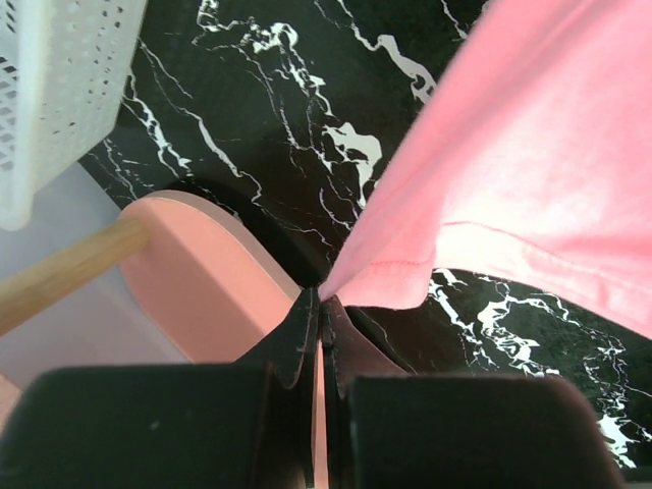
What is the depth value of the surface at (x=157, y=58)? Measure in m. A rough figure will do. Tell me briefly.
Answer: 0.27 meters from the camera.
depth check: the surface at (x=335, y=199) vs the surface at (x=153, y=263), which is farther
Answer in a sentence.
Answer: I'd go with the surface at (x=153, y=263).
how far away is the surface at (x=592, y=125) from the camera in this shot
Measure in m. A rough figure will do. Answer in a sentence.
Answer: Its depth is about 0.18 meters.
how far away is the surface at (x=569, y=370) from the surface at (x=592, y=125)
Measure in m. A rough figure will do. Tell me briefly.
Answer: Somewhere around 0.16 meters.
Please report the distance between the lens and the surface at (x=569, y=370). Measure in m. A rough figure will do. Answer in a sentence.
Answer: The surface at (x=569, y=370) sits about 0.26 meters away.
